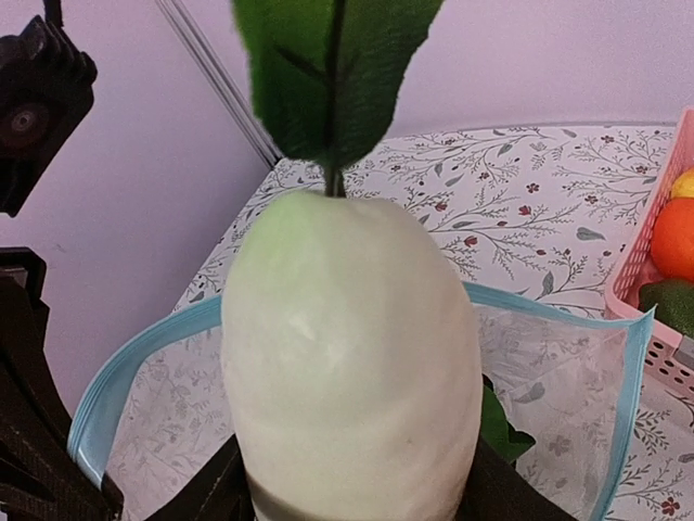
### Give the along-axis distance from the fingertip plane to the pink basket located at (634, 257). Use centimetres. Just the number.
14.2

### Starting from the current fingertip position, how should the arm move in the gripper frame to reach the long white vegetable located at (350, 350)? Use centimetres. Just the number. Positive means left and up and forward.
+0.1, +5.2, -1.9

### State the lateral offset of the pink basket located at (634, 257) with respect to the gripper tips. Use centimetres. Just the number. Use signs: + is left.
-22.1

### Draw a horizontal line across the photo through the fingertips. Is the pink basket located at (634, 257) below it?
no

